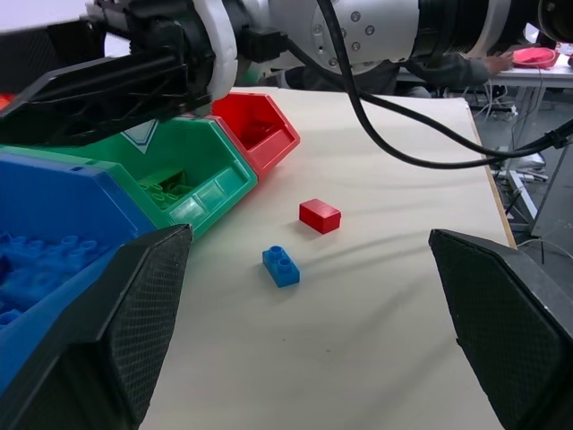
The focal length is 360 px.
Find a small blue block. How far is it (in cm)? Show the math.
Location: (277, 262)
Endpoints: (269, 248), (291, 284)
Span in the image = √((291 − 269)² + (284 − 248)²) = 42 px
Real span ≈ 3.0 cm
Distance = focal length × real span / span in the image = 360 × 3.0 / 42 = 25.7 cm
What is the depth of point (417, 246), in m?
0.278
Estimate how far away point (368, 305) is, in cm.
22.3
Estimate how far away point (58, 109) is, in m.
0.108
